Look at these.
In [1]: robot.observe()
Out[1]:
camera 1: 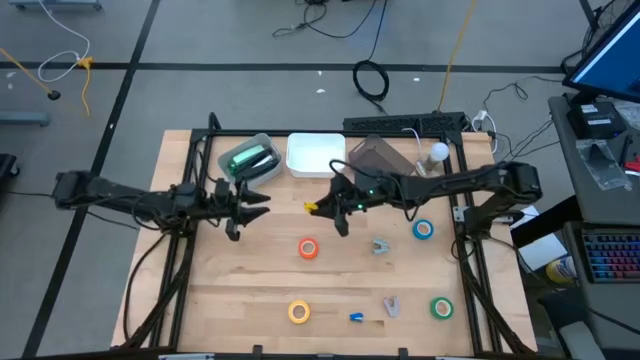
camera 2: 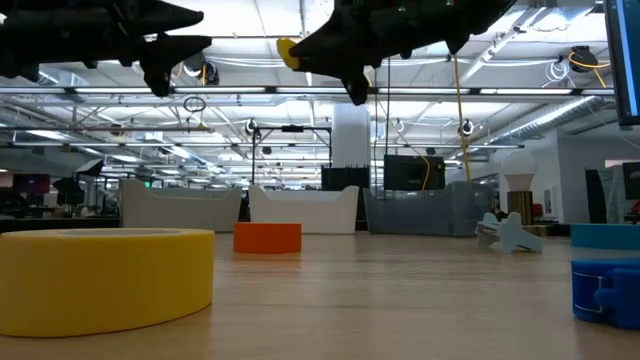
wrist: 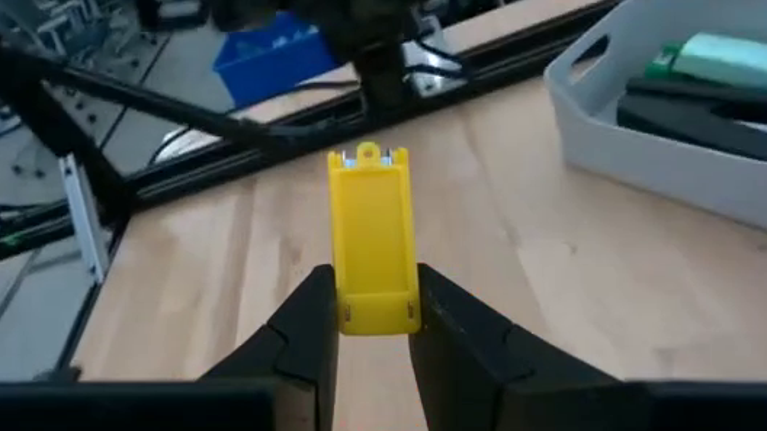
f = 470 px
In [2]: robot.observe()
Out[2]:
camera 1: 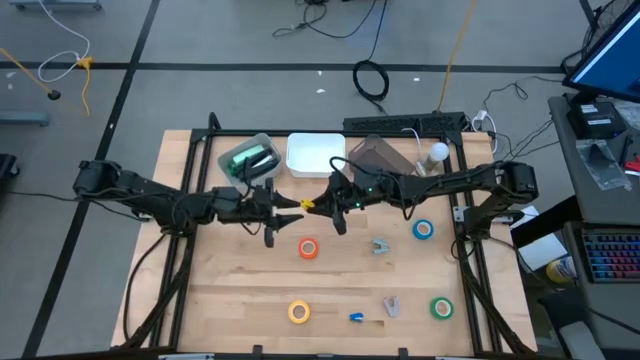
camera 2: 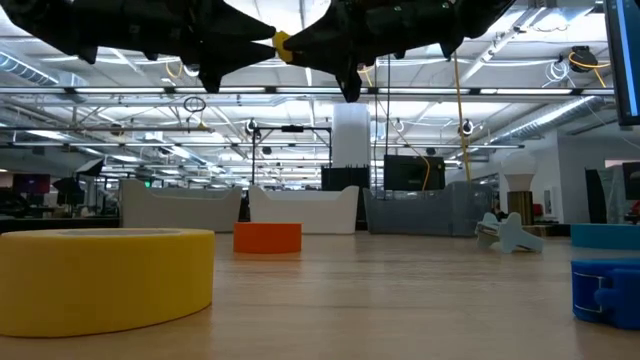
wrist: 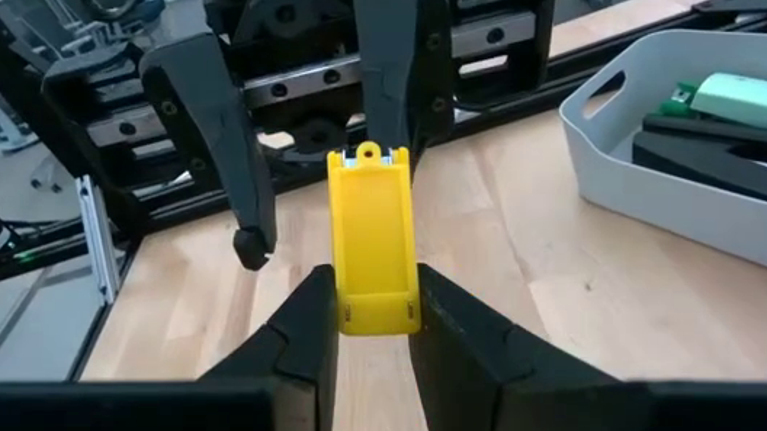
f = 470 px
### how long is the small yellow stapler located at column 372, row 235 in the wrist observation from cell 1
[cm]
Around 3.9 centimeters.

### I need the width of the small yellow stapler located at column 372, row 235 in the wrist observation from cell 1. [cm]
Around 1.7 centimeters.

